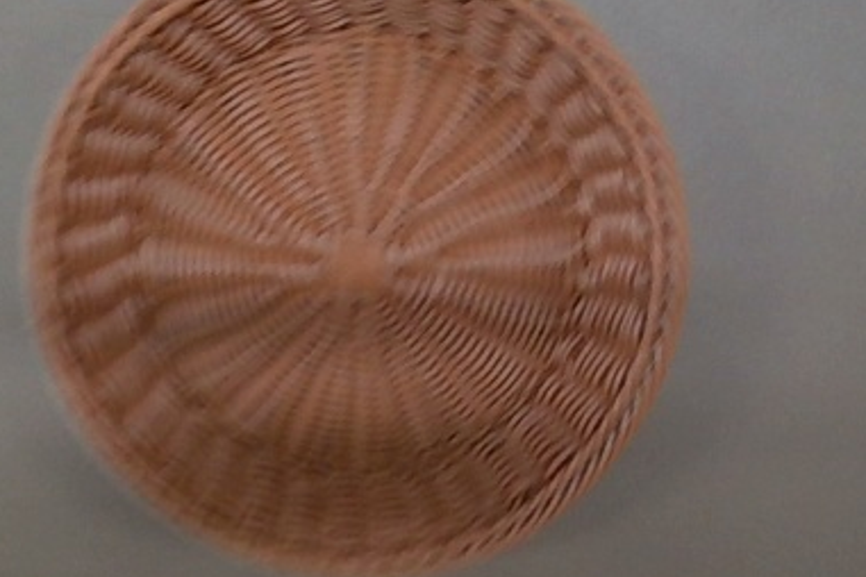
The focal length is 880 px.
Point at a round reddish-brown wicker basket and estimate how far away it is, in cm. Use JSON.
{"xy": [362, 223], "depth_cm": 42.9}
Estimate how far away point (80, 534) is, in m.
0.479
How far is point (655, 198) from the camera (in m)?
0.380
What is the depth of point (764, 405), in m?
0.459
